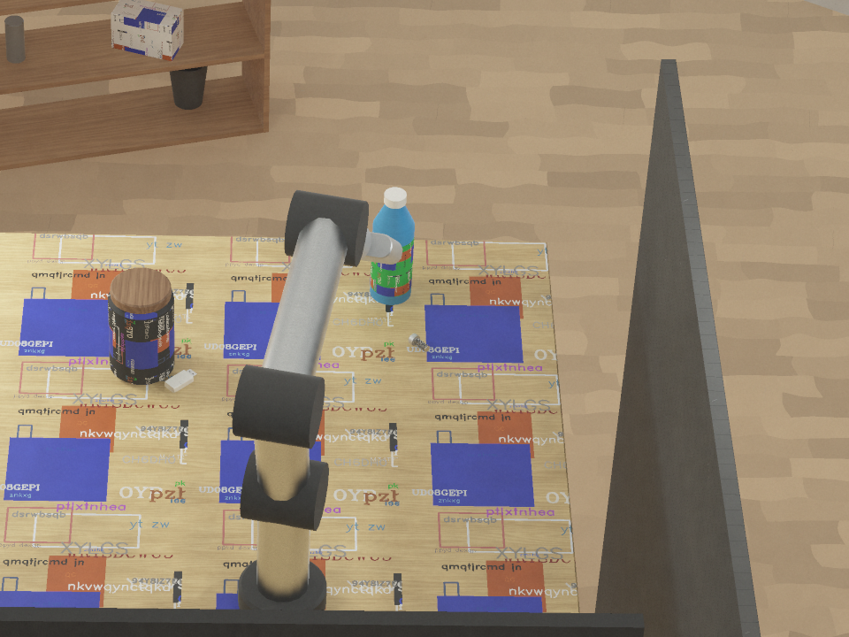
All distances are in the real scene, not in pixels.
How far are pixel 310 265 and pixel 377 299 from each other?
517mm

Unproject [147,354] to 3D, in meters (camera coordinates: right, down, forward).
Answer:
(-0.362, 0.047, 4.085)

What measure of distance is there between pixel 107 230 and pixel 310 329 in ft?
7.306

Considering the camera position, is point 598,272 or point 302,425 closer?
point 302,425

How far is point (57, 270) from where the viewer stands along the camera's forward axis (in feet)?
14.084

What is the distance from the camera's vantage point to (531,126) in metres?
6.123

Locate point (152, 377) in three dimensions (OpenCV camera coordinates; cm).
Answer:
(-35.8, 7.7, 411.5)

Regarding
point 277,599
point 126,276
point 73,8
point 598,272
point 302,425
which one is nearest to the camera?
point 302,425

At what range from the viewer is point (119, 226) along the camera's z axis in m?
5.840

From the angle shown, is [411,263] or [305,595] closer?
[305,595]

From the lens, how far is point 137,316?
4.044 metres

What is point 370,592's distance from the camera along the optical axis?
3866mm

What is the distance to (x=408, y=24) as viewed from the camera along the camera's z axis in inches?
250.31

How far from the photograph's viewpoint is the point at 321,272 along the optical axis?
3.755m

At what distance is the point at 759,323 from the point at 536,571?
189.8cm

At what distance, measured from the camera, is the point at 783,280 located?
19.062 ft

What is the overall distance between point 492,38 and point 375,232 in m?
2.188
